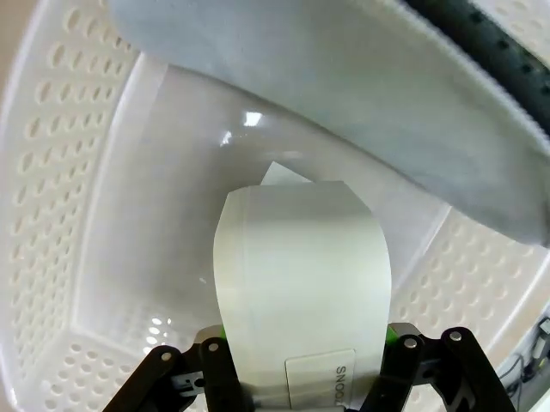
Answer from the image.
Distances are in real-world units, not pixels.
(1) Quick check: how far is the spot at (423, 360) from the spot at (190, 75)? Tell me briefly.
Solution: 15.3 centimeters
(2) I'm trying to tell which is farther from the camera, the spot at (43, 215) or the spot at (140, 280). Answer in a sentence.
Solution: The spot at (140, 280) is farther.
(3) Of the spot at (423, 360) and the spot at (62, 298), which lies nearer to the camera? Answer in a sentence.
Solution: That's the spot at (423, 360).
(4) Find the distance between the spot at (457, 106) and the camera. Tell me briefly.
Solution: Estimated at 7.5 centimeters.
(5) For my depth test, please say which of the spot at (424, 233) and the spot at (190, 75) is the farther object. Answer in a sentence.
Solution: I'd go with the spot at (424, 233).
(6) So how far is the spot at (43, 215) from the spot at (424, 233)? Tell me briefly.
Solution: ~20.2 centimeters
